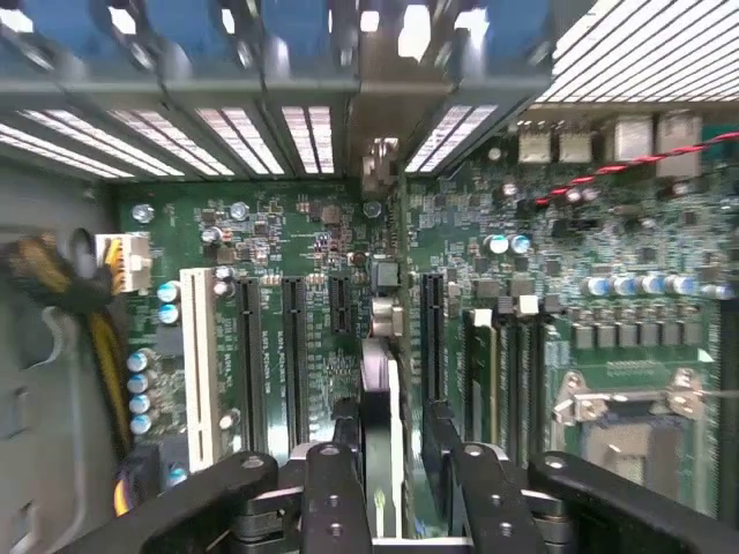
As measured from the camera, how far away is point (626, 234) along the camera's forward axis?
0.690ft

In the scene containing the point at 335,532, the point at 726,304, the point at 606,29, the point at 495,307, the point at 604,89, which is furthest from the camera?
the point at 726,304

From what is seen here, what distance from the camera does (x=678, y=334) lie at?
0.210 m

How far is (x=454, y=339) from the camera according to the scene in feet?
0.681

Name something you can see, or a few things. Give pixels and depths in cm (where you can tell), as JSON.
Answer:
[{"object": "motherboard", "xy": [300, 232], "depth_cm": 20.2}, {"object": "gpu", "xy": [383, 392]}]

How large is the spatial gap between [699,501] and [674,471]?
0.065 feet

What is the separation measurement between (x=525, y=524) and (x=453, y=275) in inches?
5.44

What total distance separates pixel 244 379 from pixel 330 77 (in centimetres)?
14.5

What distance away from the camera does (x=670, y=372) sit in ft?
0.703

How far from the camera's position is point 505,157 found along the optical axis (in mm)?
202

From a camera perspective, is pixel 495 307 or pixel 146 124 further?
pixel 495 307

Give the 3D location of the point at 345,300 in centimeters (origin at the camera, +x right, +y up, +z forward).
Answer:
(-1.0, -0.8, 20.2)

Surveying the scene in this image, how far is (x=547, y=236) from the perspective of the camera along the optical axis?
0.208 metres

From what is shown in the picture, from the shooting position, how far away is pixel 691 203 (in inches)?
8.34

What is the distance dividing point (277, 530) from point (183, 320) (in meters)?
0.117

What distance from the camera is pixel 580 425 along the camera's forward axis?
0.696ft

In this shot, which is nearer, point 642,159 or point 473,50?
point 473,50

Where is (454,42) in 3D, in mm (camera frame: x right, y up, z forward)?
(17, 49, 92)
